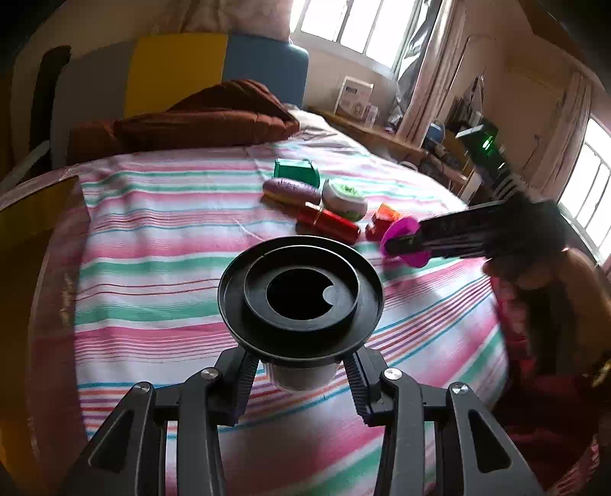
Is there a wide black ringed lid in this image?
yes
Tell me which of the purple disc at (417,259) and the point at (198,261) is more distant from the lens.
purple disc at (417,259)
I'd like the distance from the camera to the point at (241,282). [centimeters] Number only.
9.1
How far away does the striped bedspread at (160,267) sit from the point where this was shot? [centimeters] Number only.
16.4
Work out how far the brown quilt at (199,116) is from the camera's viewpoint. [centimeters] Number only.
32.8
